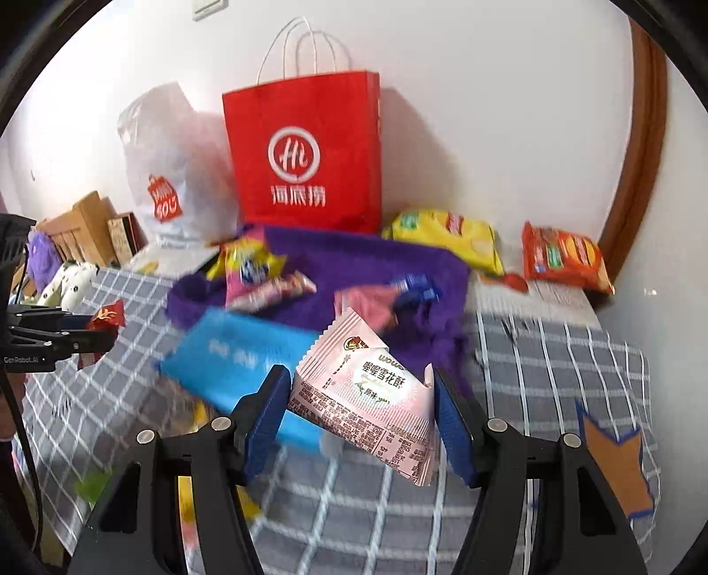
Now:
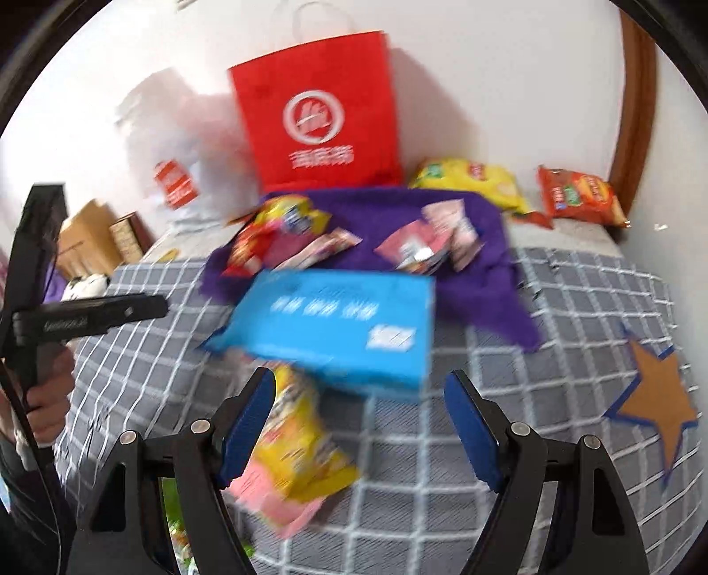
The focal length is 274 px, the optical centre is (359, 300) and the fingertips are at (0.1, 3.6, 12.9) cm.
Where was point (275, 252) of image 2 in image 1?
[231, 288]
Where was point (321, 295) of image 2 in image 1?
[250, 345]
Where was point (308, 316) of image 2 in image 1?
[236, 362]
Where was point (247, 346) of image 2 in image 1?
[181, 379]
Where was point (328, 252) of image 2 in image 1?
[281, 297]
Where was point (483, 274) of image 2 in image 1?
[428, 341]
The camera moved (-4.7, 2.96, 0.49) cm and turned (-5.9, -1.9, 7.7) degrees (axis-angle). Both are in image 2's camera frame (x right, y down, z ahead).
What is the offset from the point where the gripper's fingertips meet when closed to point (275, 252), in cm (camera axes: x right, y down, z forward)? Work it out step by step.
In image 1: (231, 288)
Lens distortion: too large to triangulate
Depth ≈ 29.1 cm
Right of the camera ≈ -9.4 cm
Down from the camera ≈ -5.3 cm
From the fingertips = (right, down, depth) − fingertips = (-9.4, -5.3, 29.1) − (0.1, 3.6, 12.9) = (-9.5, -8.9, 16.2) cm
If I closed now, would that point be between the fingertips? no
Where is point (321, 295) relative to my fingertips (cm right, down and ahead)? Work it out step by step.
In image 1: (250, 345)
Lens distortion: too large to triangulate
Depth ≈ 20.4 cm
Right of the camera = (x − centre x) × depth ÷ focal length = (321 − 359) × 20.4 ÷ 274 = -2.8 cm
Down from the camera = (y − centre y) × depth ÷ focal length = (295 − 300) × 20.4 ÷ 274 = -0.4 cm
From the fingertips = (right, down, depth) − fingertips = (-2.8, -0.4, 20.4) − (0.1, 3.6, 12.9) = (-2.9, -4.0, 7.5) cm
If I closed now, would that point be between the fingertips? no
